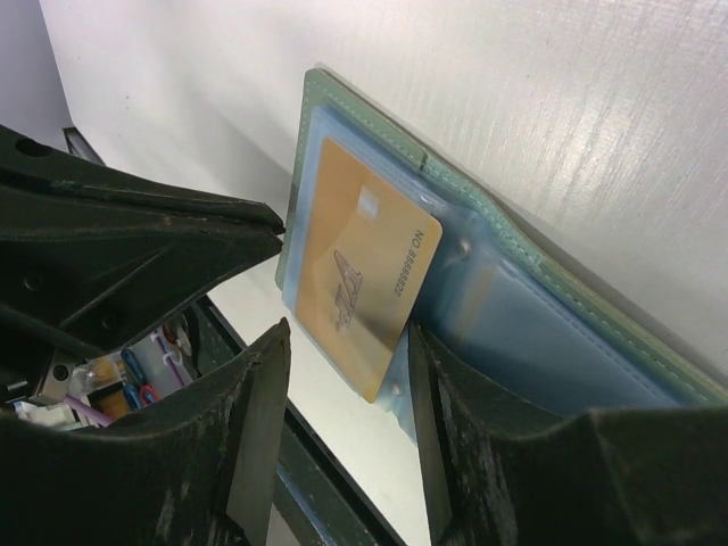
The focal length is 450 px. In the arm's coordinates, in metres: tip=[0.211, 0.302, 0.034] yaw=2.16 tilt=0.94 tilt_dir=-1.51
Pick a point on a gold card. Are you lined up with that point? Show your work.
Gold card: pixel (358, 273)
Where the gripper would land if it went straight down: (370, 324)
Gap right in the image ≈ -0.005 m
Gap up in the image ≈ 0.018 m
Image right, in the arm's axes = (cos(yaw), sin(yaw)) = (cos(2.16), sin(2.16)) = (-0.556, 0.831)
Image up, in the arm's axes = (-sin(yaw), cos(yaw)) = (-0.831, -0.556)
Move = gap right × image right + gap up × image up = -0.005 × (-0.556, 0.831) + 0.018 × (-0.831, -0.556) = (-0.012, -0.014) m
New position = tip + move = (0.211, 0.302) + (-0.012, -0.014) = (0.199, 0.288) m
Distance to move = √((-0.012)² + (-0.014)²) = 0.018 m
Lined up (within 0.02 m)? 0.018 < 0.02, so yes
